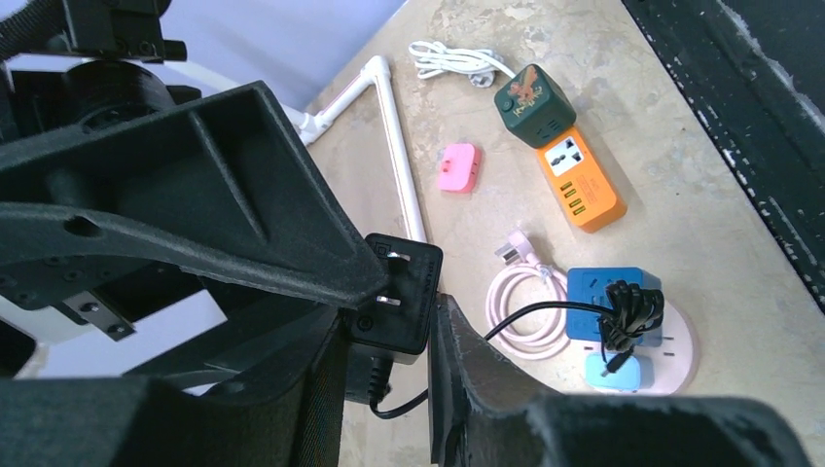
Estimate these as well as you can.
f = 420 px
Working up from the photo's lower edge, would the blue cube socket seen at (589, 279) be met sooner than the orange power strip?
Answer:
yes
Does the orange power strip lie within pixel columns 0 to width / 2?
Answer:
no
